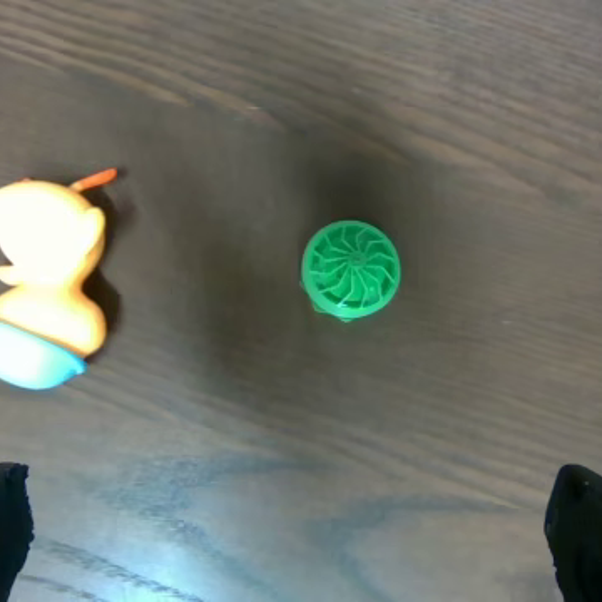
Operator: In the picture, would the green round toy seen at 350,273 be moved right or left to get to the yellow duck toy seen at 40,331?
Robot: left
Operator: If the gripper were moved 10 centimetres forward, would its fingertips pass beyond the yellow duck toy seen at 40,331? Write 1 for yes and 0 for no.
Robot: 0
